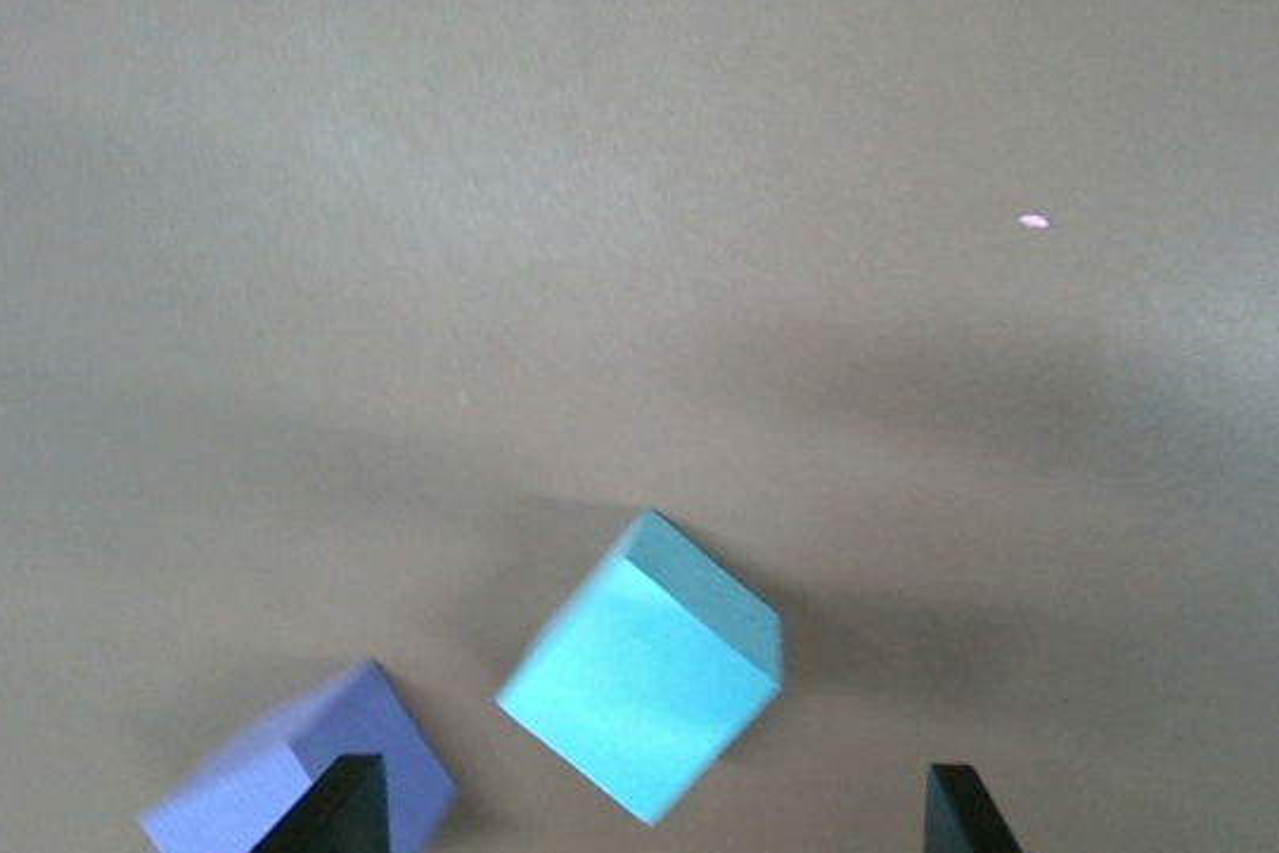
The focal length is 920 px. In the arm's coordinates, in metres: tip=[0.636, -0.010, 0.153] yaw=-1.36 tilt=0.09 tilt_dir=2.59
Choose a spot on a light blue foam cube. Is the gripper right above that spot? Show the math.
Light blue foam cube: at (657, 659)
Going straight down, the gripper lands at: (702, 621)
Gap right in the picture ≈ -0.013 m
Gap up in the picture ≈ -0.010 m
Picture right, in the arm's axes = (cos(yaw), sin(yaw)) = (cos(-1.36), sin(-1.36)) = (0.209, -0.978)
Picture up, in the arm's axes = (-sin(yaw), cos(yaw)) = (0.978, 0.209)
Move = gap right × picture right + gap up × picture up = -0.013 × (0.209, -0.978) + (-0.010) × (0.978, 0.209) = (-0.012, 0.011) m
New position = tip + move = (0.636, -0.010) + (-0.012, 0.011) = (0.624, 0.001) m
Length of the move = √((-0.012)² + 0.011²) = 0.016 m
Lined up (within 0.02 m)? 0.016 < 0.02, so yes
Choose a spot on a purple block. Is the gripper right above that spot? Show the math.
Purple block: at (238, 794)
Going straight down, the gripper lands at: (702, 621)
Gap right in the picture ≈ -0.144 m
Gap up in the picture ≈ -0.054 m
Picture right, in the arm's axes = (cos(yaw), sin(yaw)) = (cos(-1.36), sin(-1.36)) = (0.209, -0.978)
Picture up, in the arm's axes = (-sin(yaw), cos(yaw)) = (0.978, 0.209)
Move = gap right × picture right + gap up × picture up = -0.144 × (0.209, -0.978) + (-0.054) × (0.978, 0.209) = (-0.083, 0.130) m
New position = tip + move = (0.636, -0.010) + (-0.083, 0.130) = (0.553, 0.120) m
Length of the move = √((-0.083)² + 0.130²) = 0.154 m
Lined up (within 0.02 m)? 0.154 ≥ 0.02, so no
